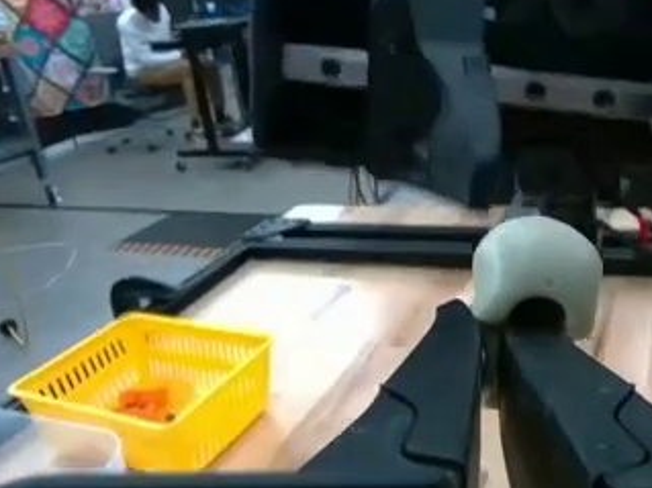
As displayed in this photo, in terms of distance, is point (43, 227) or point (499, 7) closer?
point (499, 7)

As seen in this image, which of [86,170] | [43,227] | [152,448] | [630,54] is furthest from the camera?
[86,170]

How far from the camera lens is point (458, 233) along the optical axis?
2.352 feet

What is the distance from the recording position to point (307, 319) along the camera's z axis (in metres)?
0.634

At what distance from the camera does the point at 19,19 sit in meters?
5.427

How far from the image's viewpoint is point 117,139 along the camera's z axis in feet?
20.101

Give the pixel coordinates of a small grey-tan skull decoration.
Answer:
(536, 264)

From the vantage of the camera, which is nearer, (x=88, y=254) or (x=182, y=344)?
(x=182, y=344)

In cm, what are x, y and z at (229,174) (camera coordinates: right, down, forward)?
(-63.0, -47.6, 463.7)

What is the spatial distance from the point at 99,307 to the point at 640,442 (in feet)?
10.108

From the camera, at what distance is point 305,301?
67.1 cm

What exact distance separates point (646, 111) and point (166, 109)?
616.9cm

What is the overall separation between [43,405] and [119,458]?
138 mm

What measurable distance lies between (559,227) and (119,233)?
3.920 meters

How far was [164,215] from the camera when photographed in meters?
4.035

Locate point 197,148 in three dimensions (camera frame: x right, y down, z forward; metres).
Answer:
(-0.925, -0.714, 5.066)

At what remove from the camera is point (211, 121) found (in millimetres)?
4982

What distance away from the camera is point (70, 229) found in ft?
13.376
